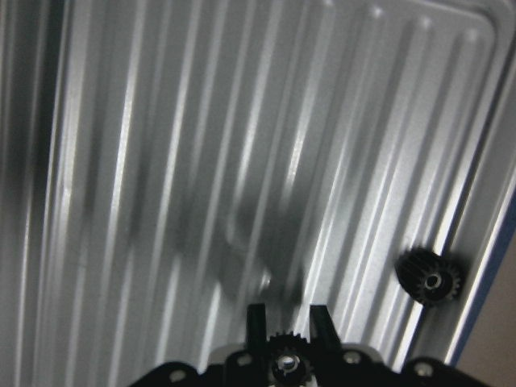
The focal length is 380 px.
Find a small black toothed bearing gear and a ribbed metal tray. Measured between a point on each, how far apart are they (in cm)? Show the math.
Small black toothed bearing gear: pixel (429, 277), depth ≈ 15.9 cm
Ribbed metal tray: pixel (250, 151), depth ≈ 15.4 cm
Gap in the image plane ≈ 9.3 cm
Depth gap = 15.9 - 15.4 = 0.5 cm
Total distance = √(gap in the image plane² + depth gap²) = √(9.3² + 0.5²) = 9.3 cm
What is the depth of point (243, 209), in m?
0.159
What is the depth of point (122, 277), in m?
0.165
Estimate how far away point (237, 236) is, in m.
0.162
